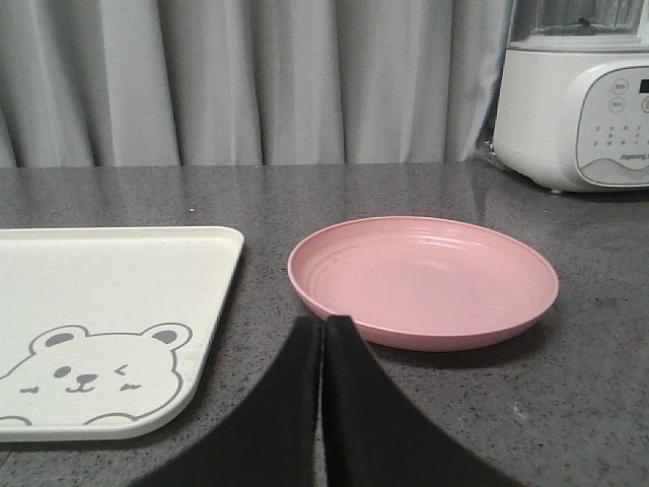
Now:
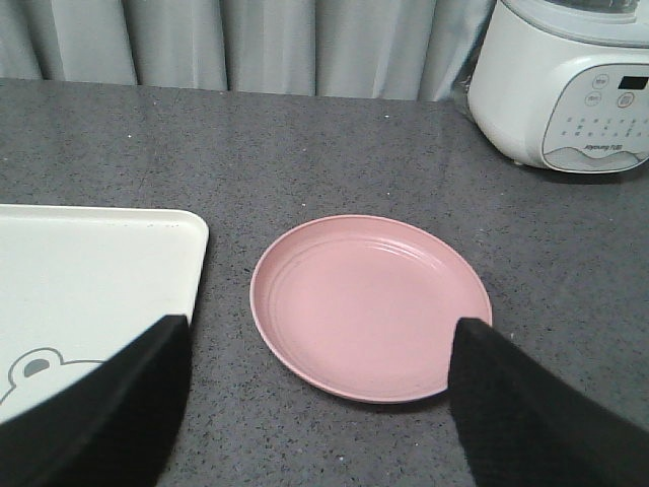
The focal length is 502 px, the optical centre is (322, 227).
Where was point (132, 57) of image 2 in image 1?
[176, 140]
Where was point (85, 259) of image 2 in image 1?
[120, 264]
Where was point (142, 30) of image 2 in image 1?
[186, 116]
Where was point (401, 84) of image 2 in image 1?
[426, 151]
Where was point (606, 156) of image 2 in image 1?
[646, 167]
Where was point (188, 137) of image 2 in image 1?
[225, 192]
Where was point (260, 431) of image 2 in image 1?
hidden
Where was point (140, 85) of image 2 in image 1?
[183, 165]
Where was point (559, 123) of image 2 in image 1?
[588, 133]
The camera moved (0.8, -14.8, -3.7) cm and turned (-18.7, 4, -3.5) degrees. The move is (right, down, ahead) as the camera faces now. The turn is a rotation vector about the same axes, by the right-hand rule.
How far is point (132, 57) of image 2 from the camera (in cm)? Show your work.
In image 1: (176, 140)
Lens distortion: small
With the camera's turn undone = (176, 140) rotated by (18.7, -4, 3.5) degrees = (128, -63)
Shift in y = -63 - 57 = -120 px
Pixels from centre = -63 - 227 = -290 px
Depth = (focal length × move down - pixels from centre × move ahead) / shift = (502 × (-14.8) - (-290) × (-3.7)) / (-120) = (-7429.6 - 1073) / (-120) = -8502.6 / (-120) = 70.9 cm
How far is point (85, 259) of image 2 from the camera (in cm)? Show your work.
In image 1: (120, 264)
Lens distortion: small
With the camera's turn undone = (120, 264) rotated by (18.7, -4, 3.5) degrees = (73, 81)
Shift in y = 81 - 259 = -178 px
Pixels from centre = 81 - 227 = -146 px
Depth = (focal length × move down - pixels from centre × move ahead) / shift = (502 × (-14.8) - (-146) × (-3.7)) / (-178) = (-7429.6 - 540.2) / (-178) = -7969.8 / (-178) = 44.8 cm
